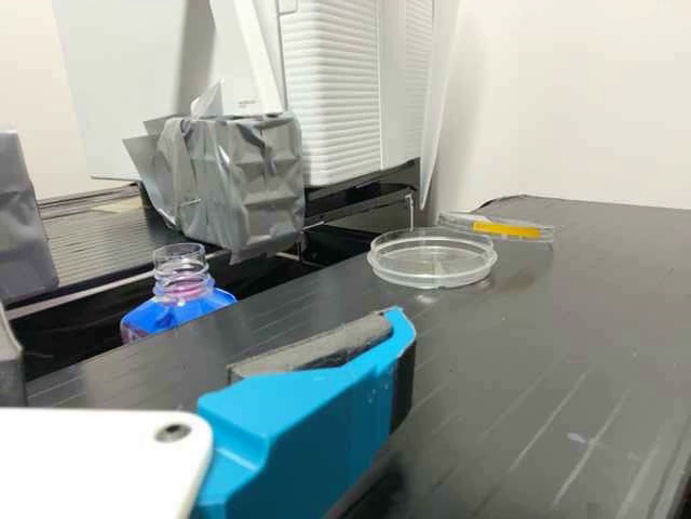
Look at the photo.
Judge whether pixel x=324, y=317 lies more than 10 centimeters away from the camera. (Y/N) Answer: Y
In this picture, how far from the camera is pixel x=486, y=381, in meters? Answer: 0.212 meters
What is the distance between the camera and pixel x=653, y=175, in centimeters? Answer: 58.8 centimeters
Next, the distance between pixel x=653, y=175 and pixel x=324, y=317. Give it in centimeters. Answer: 51.4 centimeters
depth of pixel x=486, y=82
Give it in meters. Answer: 0.684 meters
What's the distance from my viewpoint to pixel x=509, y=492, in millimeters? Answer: 152 millimeters
